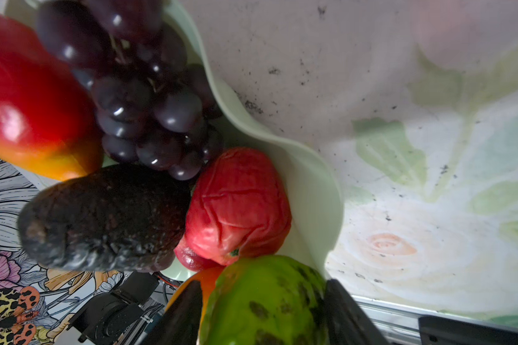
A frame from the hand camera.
Quick check: is the hand left or right of the green leaf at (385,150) in the frame?
Options: right | left
Answer: left
Tell me if the fruit at (104,221) is on the left or right side of the fingertips as seen in the image.
Options: right | left
Answer: left
Relative to the fruit at (104,221), is the green leaf up or down in the image?
Options: down | up
Answer: up
